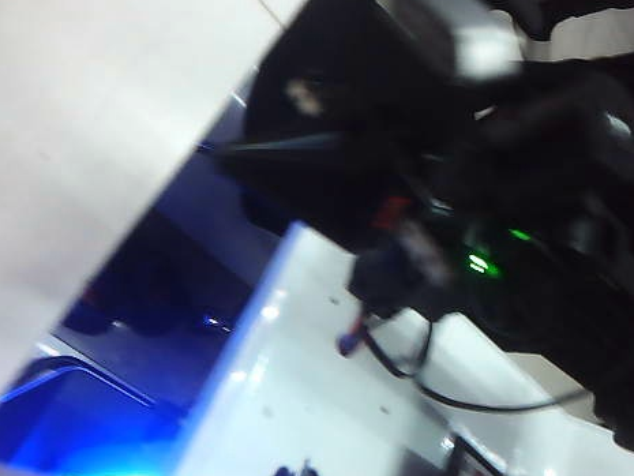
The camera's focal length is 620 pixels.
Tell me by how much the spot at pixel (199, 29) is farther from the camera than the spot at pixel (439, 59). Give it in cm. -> about 18.3 centimetres
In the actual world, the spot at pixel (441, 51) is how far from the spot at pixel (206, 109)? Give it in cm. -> about 22.6 centimetres
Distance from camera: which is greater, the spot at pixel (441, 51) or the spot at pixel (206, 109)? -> the spot at pixel (206, 109)
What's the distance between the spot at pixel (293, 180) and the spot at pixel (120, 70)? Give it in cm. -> about 19.0 centimetres
